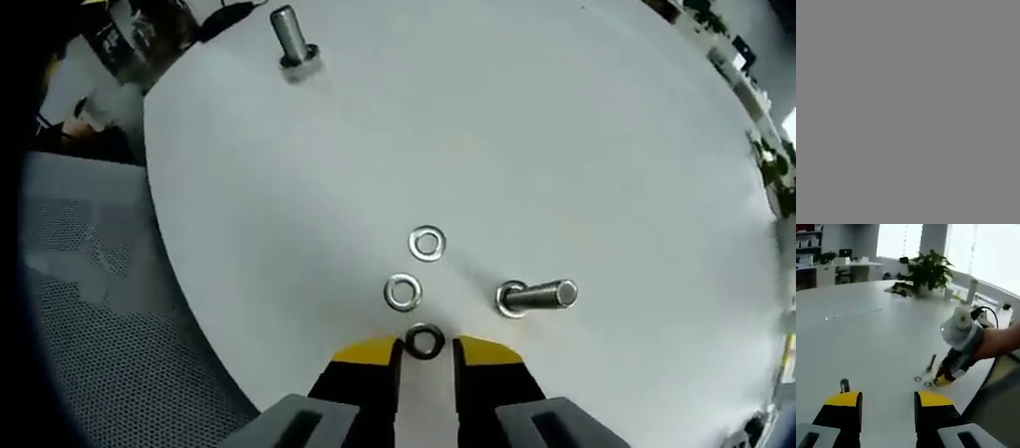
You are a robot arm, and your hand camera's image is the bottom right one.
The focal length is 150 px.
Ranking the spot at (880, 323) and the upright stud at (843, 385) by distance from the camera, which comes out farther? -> The spot at (880, 323)
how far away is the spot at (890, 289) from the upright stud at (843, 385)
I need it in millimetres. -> 1016 millimetres
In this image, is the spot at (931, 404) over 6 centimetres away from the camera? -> Yes
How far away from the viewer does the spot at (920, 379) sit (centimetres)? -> 38.3 centimetres
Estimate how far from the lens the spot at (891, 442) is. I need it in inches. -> 8.8 inches
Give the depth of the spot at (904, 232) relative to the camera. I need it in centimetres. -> 306.6 centimetres
